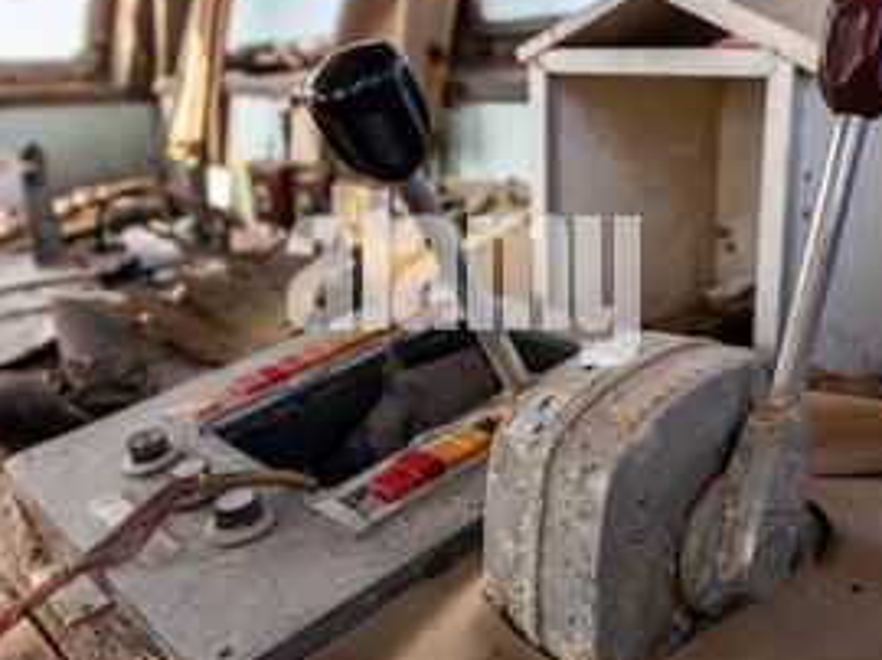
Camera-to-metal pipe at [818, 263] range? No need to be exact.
About 48 cm from the camera.

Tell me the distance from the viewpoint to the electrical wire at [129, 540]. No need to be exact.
It's roughly 57 cm from the lens.

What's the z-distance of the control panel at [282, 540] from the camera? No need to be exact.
56 cm, roughly.

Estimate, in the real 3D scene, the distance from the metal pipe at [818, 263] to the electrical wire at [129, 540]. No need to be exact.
approx 36 cm

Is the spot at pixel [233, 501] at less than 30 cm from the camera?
no

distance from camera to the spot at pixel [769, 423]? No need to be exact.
Approximately 48 cm.

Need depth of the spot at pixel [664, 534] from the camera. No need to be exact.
46 cm from the camera.

